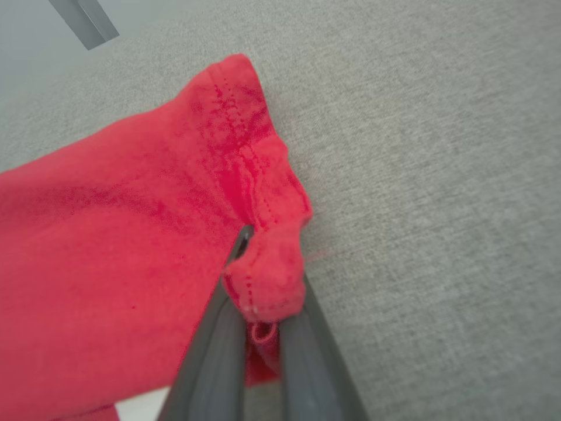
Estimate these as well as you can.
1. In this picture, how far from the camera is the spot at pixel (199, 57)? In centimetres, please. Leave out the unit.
18.0
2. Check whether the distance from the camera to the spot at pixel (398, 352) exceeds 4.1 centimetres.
yep
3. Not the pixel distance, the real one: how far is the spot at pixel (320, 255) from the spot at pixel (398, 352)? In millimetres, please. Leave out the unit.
34
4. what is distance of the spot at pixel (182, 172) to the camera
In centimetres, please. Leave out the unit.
11.2
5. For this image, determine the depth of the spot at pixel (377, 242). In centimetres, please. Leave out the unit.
9.5
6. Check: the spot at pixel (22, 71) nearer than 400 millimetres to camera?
nope
